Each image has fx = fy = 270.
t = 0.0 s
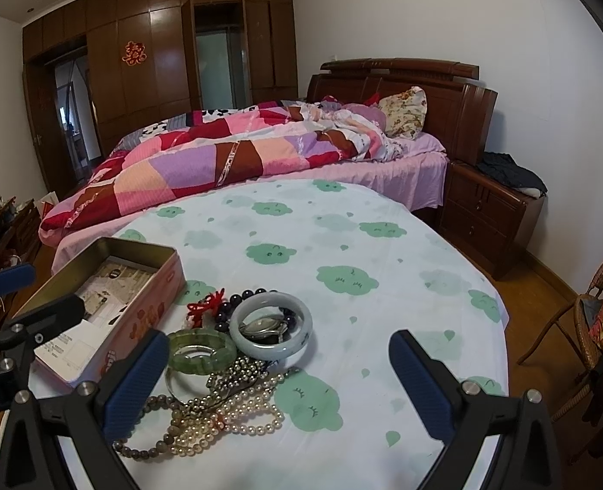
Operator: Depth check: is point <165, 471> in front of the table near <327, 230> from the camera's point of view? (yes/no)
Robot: Yes
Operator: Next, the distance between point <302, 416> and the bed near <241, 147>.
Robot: 992 mm
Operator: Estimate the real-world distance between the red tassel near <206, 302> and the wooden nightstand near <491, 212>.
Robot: 1362 mm
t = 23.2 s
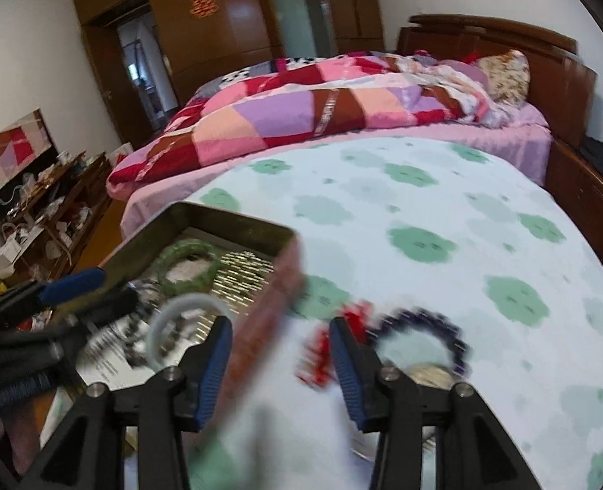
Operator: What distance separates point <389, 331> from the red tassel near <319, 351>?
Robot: 52 mm
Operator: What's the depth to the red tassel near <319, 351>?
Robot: 167 mm
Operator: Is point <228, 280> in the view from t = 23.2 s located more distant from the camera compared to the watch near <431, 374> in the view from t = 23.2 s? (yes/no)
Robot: Yes
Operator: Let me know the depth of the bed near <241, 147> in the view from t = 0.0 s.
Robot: 982 mm
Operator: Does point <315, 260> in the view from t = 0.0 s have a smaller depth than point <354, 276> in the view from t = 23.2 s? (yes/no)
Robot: No
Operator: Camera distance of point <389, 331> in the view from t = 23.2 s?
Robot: 174 mm
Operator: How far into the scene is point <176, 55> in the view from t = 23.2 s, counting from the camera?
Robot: 2237 mm
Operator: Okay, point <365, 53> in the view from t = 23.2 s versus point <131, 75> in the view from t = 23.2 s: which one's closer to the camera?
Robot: Point <365, 53> in the view from t = 23.2 s
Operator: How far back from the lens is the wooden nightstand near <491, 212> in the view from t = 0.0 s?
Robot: 1078 mm
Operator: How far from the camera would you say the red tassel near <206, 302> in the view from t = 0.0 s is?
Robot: 258 mm
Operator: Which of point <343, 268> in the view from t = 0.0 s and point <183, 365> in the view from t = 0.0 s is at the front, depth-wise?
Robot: Point <183, 365> in the view from t = 0.0 s
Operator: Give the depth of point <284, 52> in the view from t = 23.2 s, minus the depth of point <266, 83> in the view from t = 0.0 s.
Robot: -646 mm
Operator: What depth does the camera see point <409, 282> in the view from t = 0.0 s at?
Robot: 290 mm
